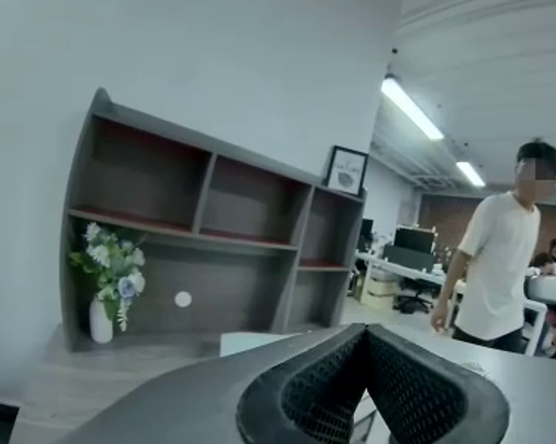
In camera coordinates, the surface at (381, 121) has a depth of 2.92m.
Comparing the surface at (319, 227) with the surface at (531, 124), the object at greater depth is the surface at (531, 124).
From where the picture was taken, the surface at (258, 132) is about 0.74m away.
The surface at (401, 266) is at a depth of 2.60m.
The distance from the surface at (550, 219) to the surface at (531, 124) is 2.72m.
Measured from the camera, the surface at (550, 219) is 2.21m away.
